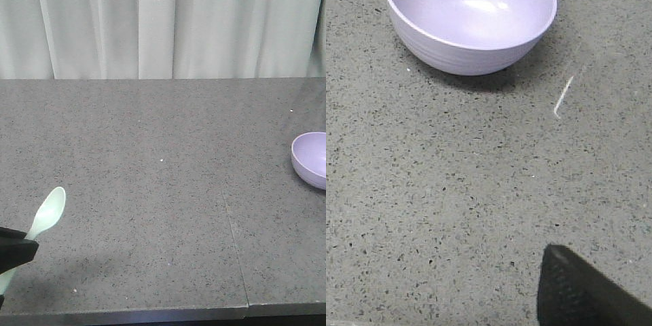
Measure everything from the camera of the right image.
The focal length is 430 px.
Prompt: how far till the fingertips are even with the bowl @ 470,18
Give it in cm. Use a full sentence.
Response: For the fingertips to be even with the bowl @ 470,18, the arm must advance 30.3 cm.

Prompt: In the tool frame, what's the up-or-down component of the offset to the bowl @ 470,18 from the tool axis (cm)? Use a full sentence.
Response: In the eye-in-hand camera, the up/down gap between the gripper's aim and the bowl @ 470,18 is 5.7 cm up.

Prompt: Determine the left-right offset of the bowl @ 470,18 from the fingertips. Give it in cm. Use a full sentence.
Response: The lateral shift required before the jaws line up with the bowl @ 470,18 is 4.3 cm right.

